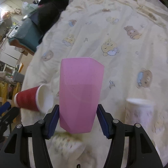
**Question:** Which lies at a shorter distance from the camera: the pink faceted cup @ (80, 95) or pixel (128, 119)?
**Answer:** the pink faceted cup @ (80, 95)

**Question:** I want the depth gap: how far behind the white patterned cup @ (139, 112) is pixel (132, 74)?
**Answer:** 7.0 cm

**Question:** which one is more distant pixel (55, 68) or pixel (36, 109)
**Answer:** pixel (55, 68)

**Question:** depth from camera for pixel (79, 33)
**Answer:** 27.7 cm

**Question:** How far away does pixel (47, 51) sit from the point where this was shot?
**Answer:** 27.2 cm

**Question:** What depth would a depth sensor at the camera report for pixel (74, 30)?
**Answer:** 28.5 cm

